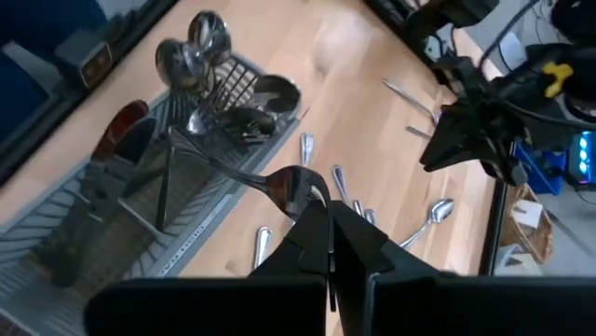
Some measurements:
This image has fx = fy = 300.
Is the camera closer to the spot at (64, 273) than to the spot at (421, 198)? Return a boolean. true
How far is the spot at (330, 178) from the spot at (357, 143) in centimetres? approximately 8.6 cm
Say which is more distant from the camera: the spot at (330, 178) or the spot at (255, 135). the spot at (330, 178)
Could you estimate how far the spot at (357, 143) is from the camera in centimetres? approximately 51.6 cm
